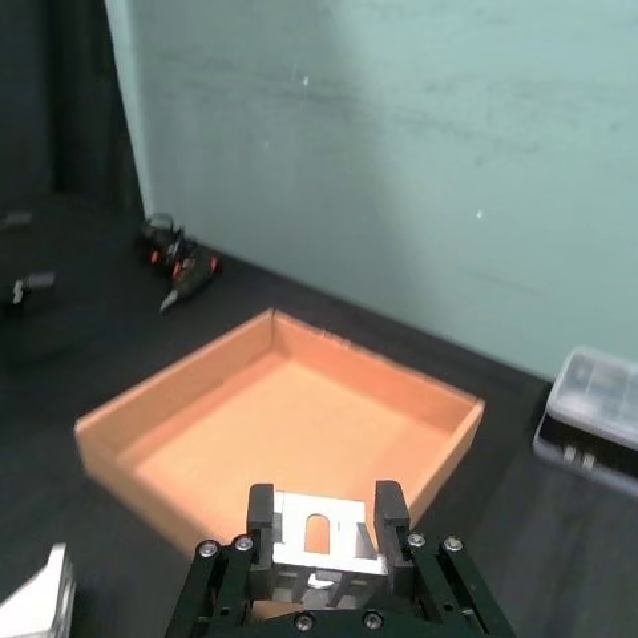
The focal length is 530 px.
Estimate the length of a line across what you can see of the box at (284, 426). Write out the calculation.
True span ~ 27.9 cm
Edge pixels: (79, 450), (482, 403)
Apparent span = sqrt((482 - 79)**2 + (450 - 403)**2) = 406 px
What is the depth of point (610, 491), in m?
0.360
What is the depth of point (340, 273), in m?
0.920
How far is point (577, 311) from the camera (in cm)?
68.3
